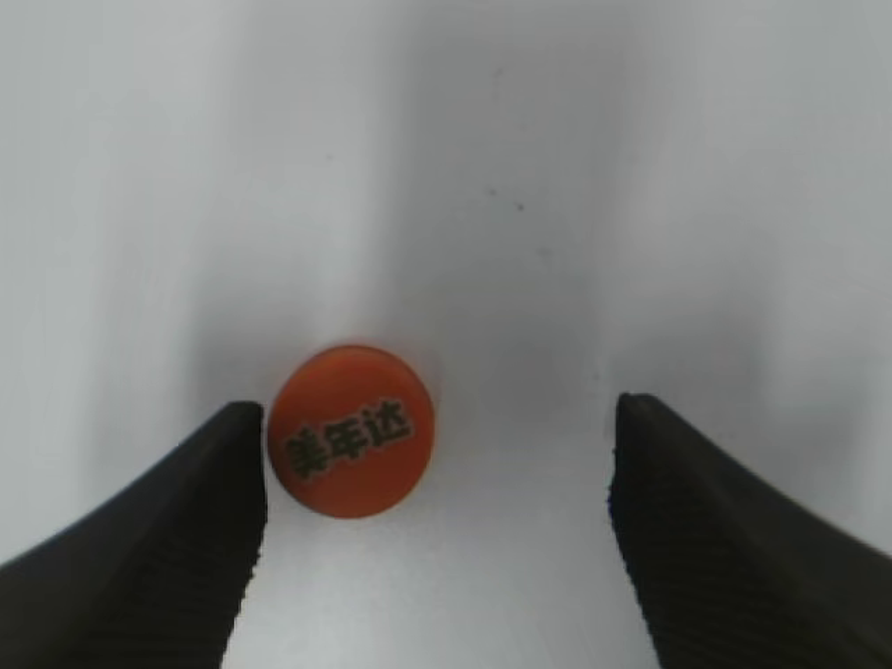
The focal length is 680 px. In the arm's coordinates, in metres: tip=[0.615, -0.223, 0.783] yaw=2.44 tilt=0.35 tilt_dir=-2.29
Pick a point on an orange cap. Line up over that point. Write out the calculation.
Orange cap: pixel (351, 418)
Spot straight below the gripper: (442, 447)
Offset right in the image ≈ -0.014 m
Offset up in the image ≈ 0.009 m
Image right, in the arm's axes = (cos(yaw), sin(yaw)) = (cos(2.44), sin(2.44)) = (-0.764, 0.645)
Image up, in the arm's axes = (-sin(yaw), cos(yaw)) = (-0.645, -0.764)
Move = offset right × image right + offset up × image up = -0.014 × (-0.764, 0.645) + 0.009 × (-0.645, -0.764) = (0.005, -0.016) m
New position = tip + move = (0.615, -0.223) + (0.005, -0.016) = (0.620, -0.239) m
Distance to move = √(0.005² + (-0.016)²) = 0.017 m
Lined up already (within 0.02 m)? 0.017 < 0.02, so yes
